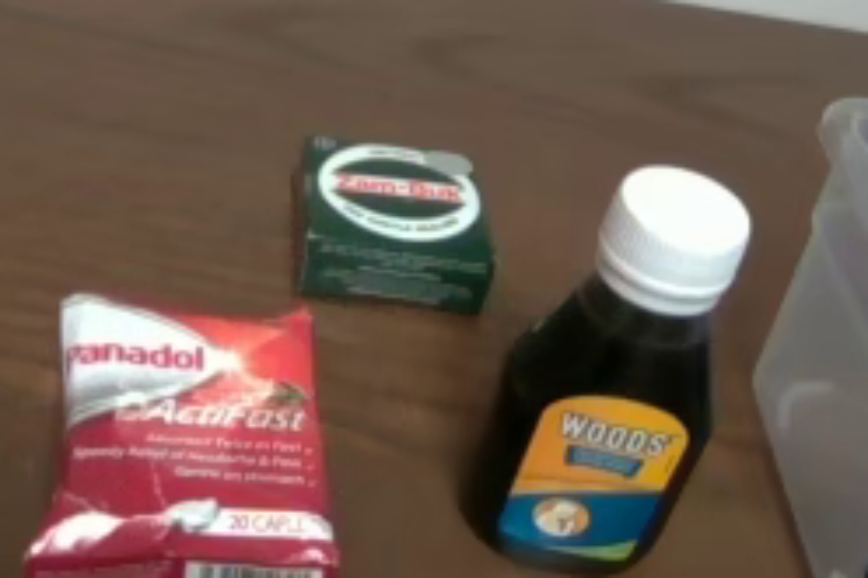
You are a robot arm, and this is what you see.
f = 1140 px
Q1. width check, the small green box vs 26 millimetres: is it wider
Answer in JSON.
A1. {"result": true}

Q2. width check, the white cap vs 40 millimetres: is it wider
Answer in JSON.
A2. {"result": false}

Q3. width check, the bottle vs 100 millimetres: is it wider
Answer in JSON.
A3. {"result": false}

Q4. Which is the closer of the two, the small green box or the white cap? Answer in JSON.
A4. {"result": "white cap"}

